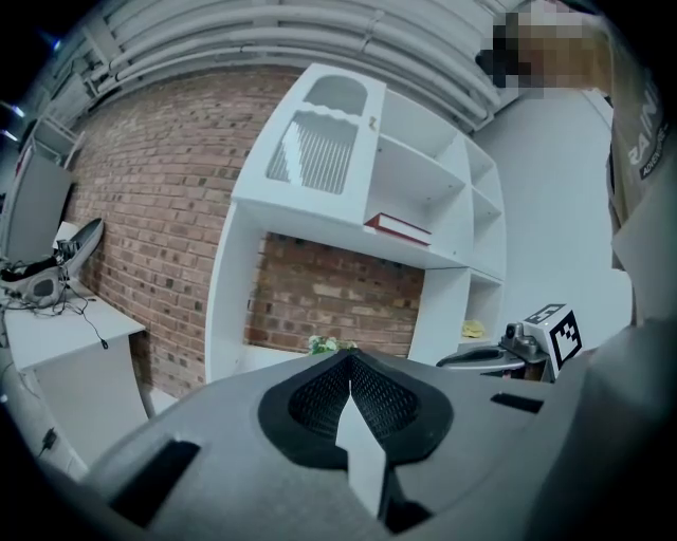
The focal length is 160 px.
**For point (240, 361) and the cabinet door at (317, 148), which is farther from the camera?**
Point (240, 361).

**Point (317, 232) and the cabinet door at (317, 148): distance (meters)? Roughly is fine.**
About 0.23 meters.

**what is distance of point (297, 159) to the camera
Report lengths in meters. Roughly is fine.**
About 0.32 meters.

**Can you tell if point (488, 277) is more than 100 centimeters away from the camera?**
Nope.

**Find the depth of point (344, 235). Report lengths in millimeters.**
About 435 millimeters.

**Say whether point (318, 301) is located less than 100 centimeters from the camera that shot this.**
Yep.

